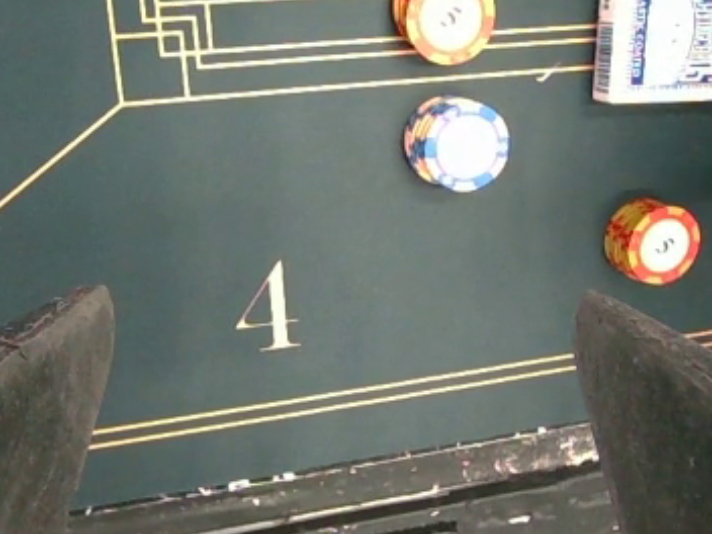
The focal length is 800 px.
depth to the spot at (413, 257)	38.4 centimetres
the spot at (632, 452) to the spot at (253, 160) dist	25.4 centimetres
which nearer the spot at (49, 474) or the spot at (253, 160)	the spot at (49, 474)
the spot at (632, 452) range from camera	12.5 centimetres
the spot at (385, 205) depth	37.2 centimetres
